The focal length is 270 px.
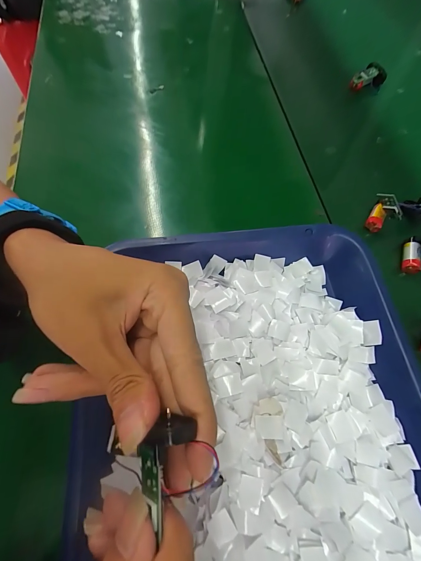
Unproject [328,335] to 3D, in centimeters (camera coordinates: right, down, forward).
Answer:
(9.9, 4.6, 22.9)

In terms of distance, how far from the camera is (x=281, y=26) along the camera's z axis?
0.576 meters

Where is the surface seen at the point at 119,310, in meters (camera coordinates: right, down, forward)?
(-0.045, 0.015, 0.135)

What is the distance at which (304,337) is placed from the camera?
22.8 cm

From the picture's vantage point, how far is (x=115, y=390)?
11.7 centimetres

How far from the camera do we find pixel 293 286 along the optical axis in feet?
0.813

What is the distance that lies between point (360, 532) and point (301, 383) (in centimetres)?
9.6

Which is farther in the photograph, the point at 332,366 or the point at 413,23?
the point at 413,23

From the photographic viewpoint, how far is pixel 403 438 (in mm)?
196

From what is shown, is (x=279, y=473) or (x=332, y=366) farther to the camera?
(x=332, y=366)

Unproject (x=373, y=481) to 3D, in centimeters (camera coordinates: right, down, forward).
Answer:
(11.6, 14.3, 19.3)

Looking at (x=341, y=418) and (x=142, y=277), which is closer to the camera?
(x=142, y=277)

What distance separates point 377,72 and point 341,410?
0.454m

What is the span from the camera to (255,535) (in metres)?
0.173

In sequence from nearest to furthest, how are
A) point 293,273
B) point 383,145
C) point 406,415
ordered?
point 406,415
point 293,273
point 383,145

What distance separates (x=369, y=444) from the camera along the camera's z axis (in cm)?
19.8

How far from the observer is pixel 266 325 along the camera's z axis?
22.8cm

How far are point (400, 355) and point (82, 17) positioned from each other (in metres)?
0.656

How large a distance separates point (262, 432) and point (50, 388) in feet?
0.473

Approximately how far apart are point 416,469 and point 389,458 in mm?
16

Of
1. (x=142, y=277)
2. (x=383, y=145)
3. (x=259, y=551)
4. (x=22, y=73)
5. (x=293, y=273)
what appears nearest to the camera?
(x=142, y=277)

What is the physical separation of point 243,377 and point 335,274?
0.133 meters

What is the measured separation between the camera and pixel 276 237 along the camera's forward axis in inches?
9.99
